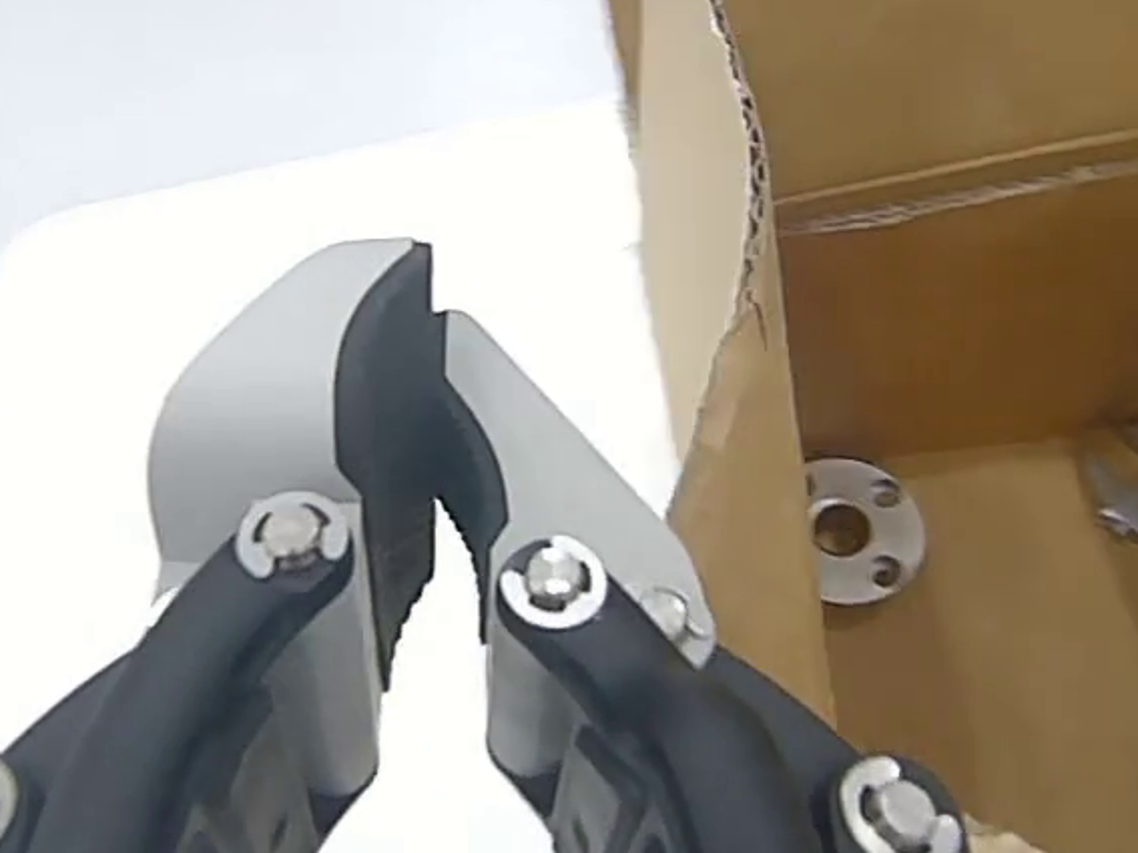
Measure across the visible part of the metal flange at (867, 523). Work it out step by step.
Actual size ~ 5.2 cm
Opposite edges: (861, 461), (875, 602)
Size in the image = sqrt((875 - 861)**2 + (602 - 461)**2) = 142 px
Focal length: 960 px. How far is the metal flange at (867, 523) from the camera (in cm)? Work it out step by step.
Depth = focal length * actual size / size in the image = 960 * 5.2 / 142 = 35.2 cm
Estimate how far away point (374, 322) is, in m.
0.11
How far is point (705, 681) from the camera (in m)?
0.08
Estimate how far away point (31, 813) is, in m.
0.07
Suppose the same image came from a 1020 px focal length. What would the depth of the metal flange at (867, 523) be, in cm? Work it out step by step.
Depth = focal length * actual size / size in the image = 1020 * 5.2 / 142 = 37.4 cm
